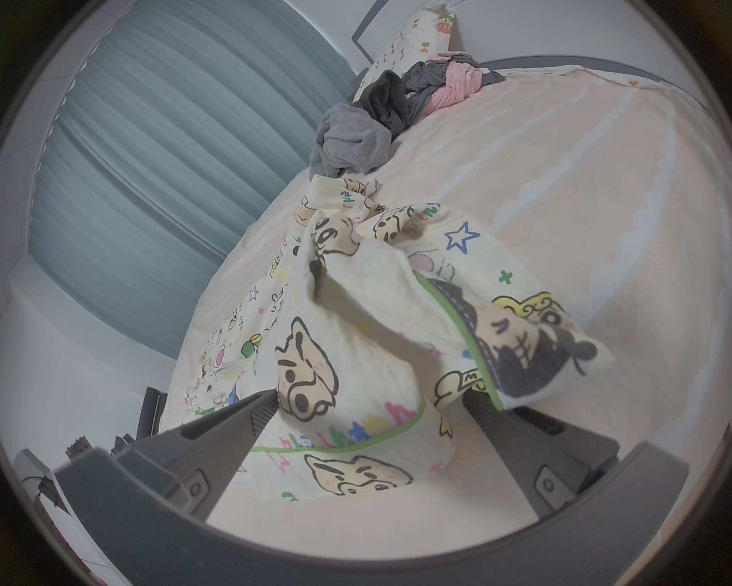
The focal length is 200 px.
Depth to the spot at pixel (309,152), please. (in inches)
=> 46.6 inches
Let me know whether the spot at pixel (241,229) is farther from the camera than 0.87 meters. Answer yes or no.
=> Yes
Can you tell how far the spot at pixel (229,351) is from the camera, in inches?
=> 11.4 inches
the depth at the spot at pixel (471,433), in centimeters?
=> 7.6 centimeters
